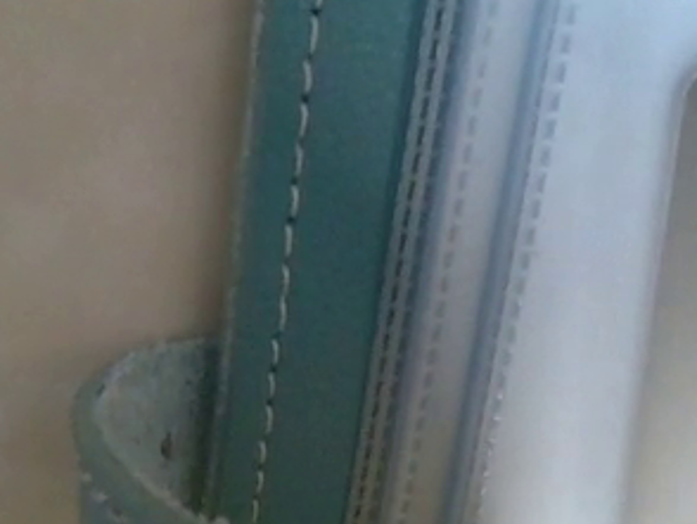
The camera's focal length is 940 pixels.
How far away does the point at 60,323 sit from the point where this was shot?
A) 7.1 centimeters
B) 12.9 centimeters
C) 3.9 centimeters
A
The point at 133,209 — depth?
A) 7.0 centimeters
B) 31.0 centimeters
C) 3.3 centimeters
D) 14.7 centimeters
A
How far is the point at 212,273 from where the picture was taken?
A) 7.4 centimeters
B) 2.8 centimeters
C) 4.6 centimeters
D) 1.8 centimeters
A
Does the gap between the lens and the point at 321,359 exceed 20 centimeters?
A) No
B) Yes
A
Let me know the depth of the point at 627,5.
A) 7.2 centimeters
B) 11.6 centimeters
A
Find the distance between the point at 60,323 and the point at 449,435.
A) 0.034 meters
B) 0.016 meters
A
